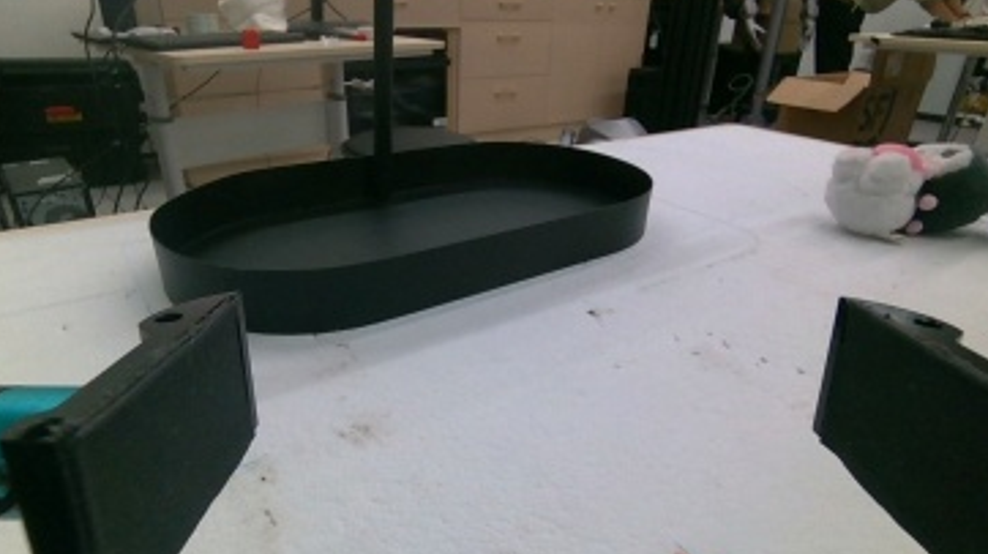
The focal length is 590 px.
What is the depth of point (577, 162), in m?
0.438
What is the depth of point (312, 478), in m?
0.179
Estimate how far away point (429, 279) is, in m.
0.270
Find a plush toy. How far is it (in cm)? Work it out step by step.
Position in the image: (923, 189)
Edges: (937, 229), (941, 145)
Size in the image = sqrt((941 - 937)^2 + (229 - 145)^2) = 84 px
Real size ≈ 5.5 cm
Depth = focal length * real size / size in the image = 590 * 5.5 / 84 = 38.6 cm
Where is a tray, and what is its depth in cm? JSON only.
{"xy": [353, 241], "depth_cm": 34.6}
